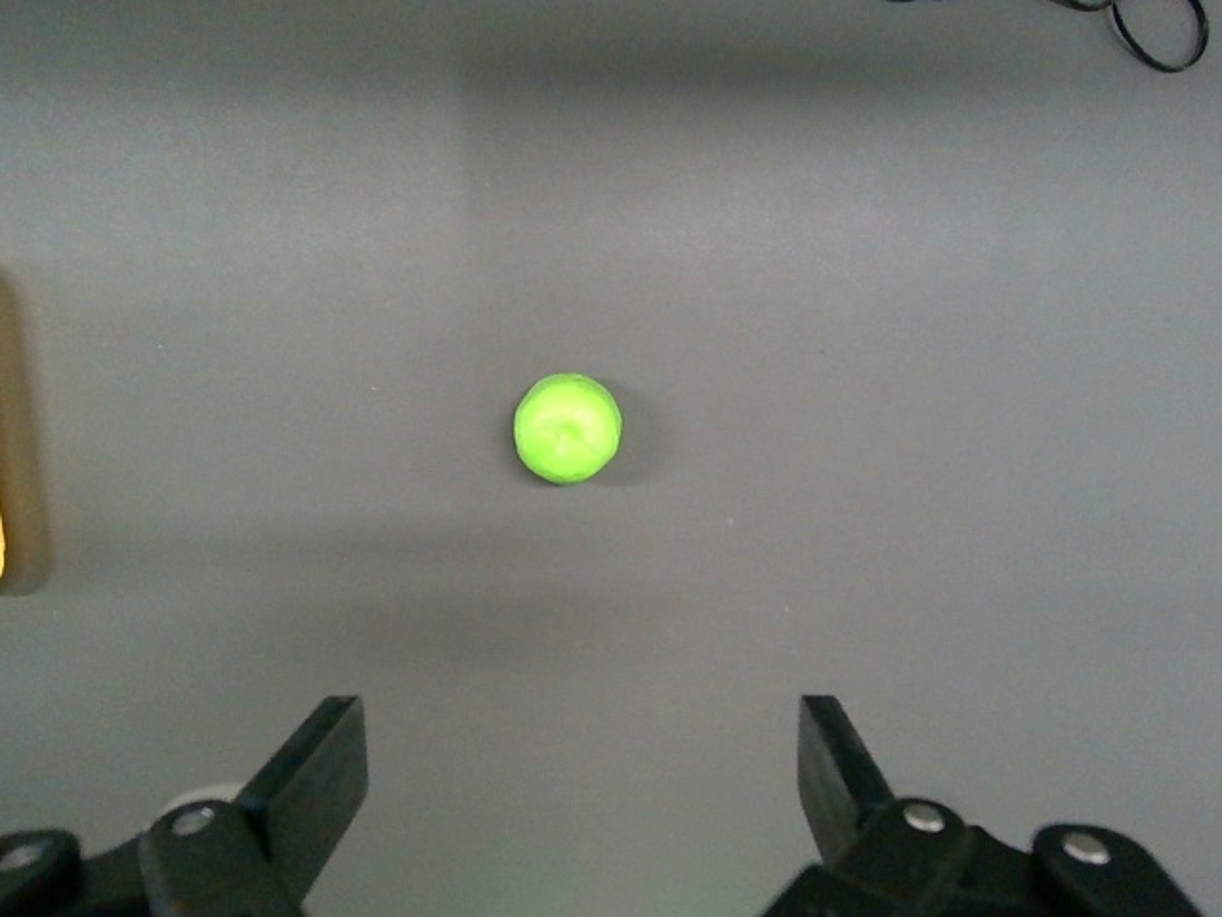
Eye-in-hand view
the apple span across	7.8 centimetres.
